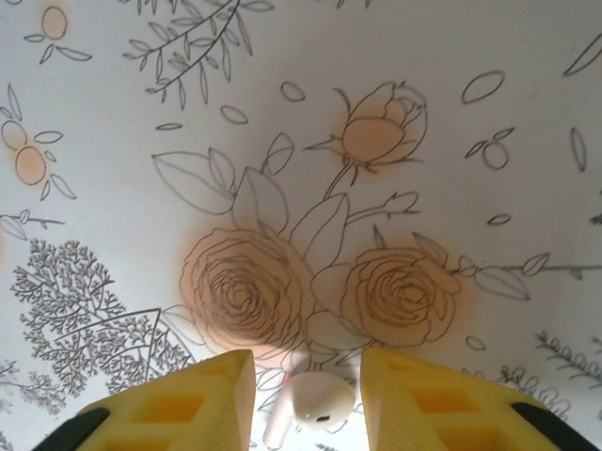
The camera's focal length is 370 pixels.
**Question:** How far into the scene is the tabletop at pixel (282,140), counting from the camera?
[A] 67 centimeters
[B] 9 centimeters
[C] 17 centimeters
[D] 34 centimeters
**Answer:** B

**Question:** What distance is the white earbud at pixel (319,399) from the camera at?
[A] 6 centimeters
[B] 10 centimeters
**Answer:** B

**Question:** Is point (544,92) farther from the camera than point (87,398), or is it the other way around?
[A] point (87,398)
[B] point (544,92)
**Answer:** A

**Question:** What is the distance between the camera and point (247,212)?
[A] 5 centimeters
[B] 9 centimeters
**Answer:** B

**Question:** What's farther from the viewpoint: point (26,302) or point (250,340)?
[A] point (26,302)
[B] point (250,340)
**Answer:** A

